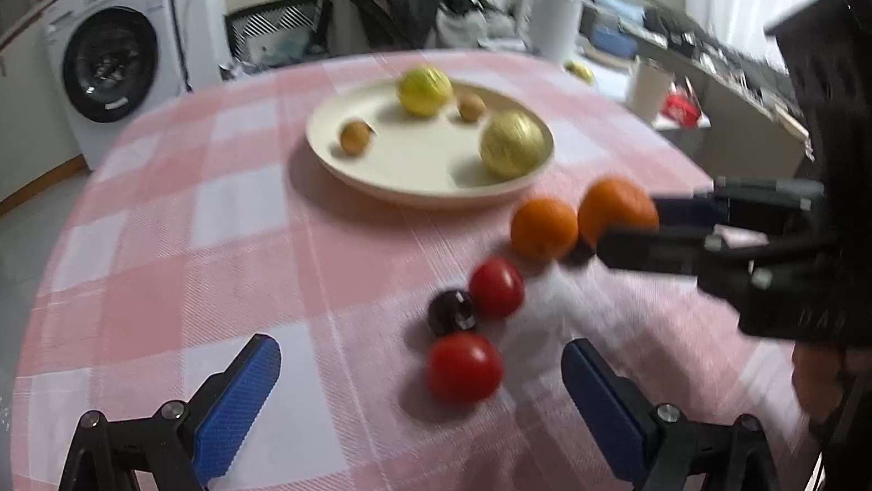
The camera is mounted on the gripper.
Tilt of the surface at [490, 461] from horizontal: 0 degrees
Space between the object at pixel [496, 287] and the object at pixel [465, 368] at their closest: 2.5 cm
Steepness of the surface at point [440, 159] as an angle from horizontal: 1 degree
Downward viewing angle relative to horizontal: 47 degrees
